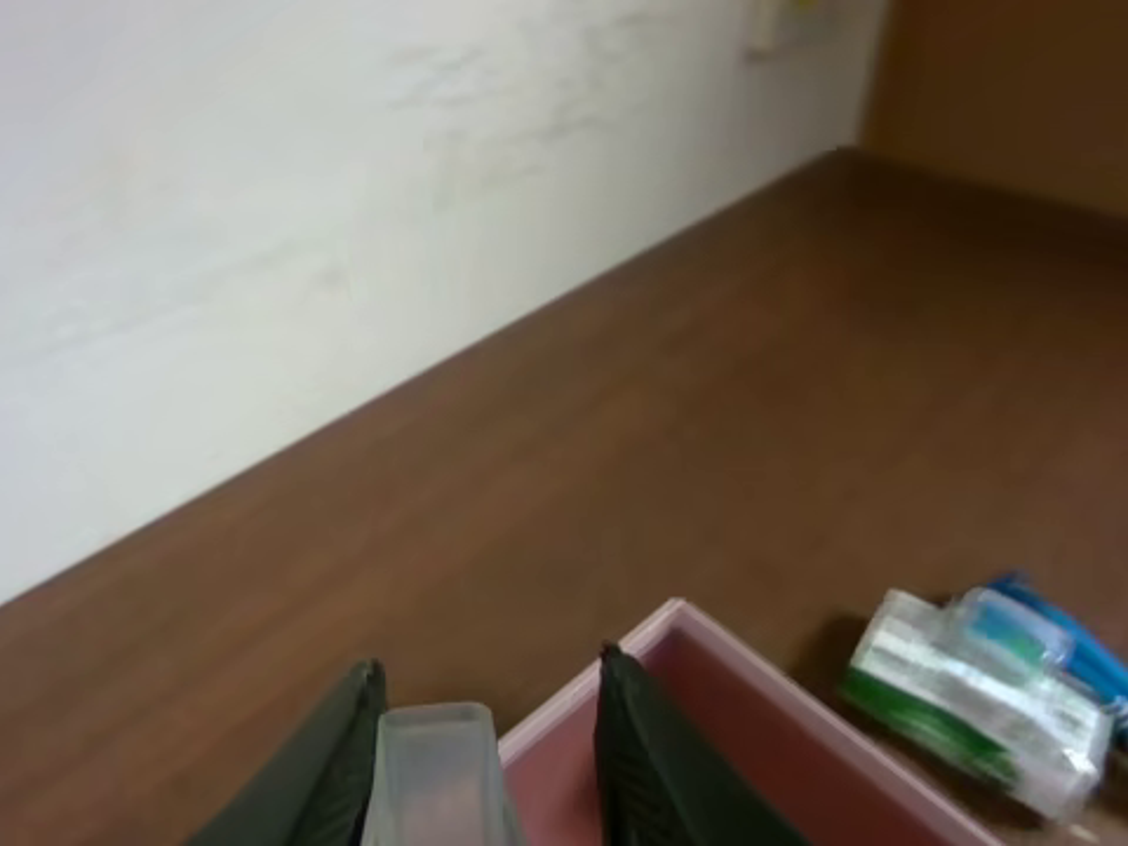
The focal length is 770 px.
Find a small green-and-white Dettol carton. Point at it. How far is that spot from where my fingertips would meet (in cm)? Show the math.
Where the fingertips would meet: pixel (492, 694), depth ≈ 9.5 cm
Small green-and-white Dettol carton: pixel (1011, 727), depth ≈ 29.4 cm
Forward = object depth − fingertip depth = 29.4 − 9.5 = 19.9 cm
Right of the fingertips ≈ 20.0 cm
Down from the fingertips ≈ 8.4 cm
Distance = √(forward² + right² + down²) = √(19.9² + 20.0² + 8.4²) = 29.4 cm
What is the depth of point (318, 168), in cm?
40.8
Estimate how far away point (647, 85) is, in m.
0.565
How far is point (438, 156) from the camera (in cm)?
46.0
